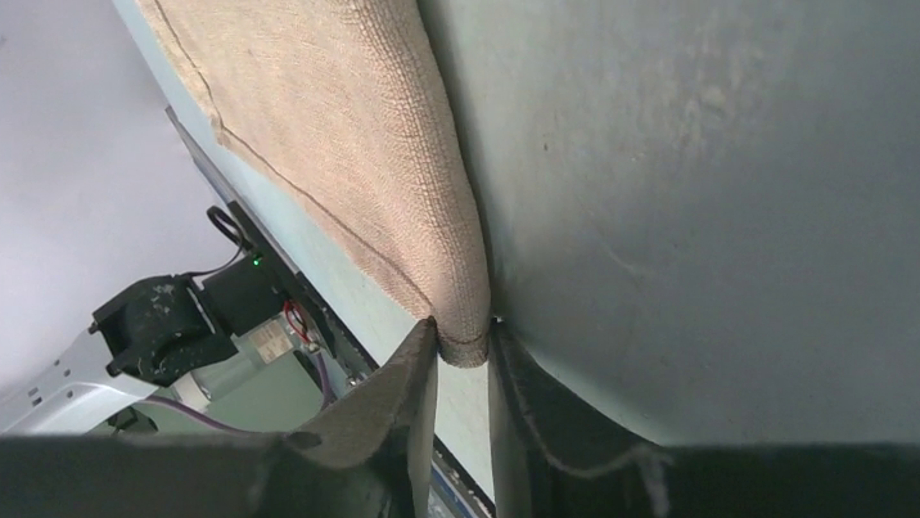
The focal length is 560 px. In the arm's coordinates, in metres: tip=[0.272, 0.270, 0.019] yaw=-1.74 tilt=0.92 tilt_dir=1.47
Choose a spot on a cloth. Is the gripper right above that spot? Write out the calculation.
Cloth: at (292, 34)
Spot straight below the gripper: (480, 316)
Error right in the image ≈ -0.075 m
Error up in the image ≈ 0.048 m
Image right, in the arm's axes = (cos(yaw), sin(yaw)) = (cos(-1.74), sin(-1.74)) = (-0.168, -0.986)
Image up, in the arm's axes = (-sin(yaw), cos(yaw)) = (0.986, -0.168)
Move = error right · image right + error up · image up = -0.075 · (-0.168, -0.986) + 0.048 · (0.986, -0.168) = (0.060, 0.066) m
New position = tip + move = (0.272, 0.270) + (0.060, 0.066) = (0.332, 0.336) m
Distance to move = √(0.060² + 0.066²) = 0.089 m
Lined up (within 0.02 m)? 0.089 ≥ 0.02, so no
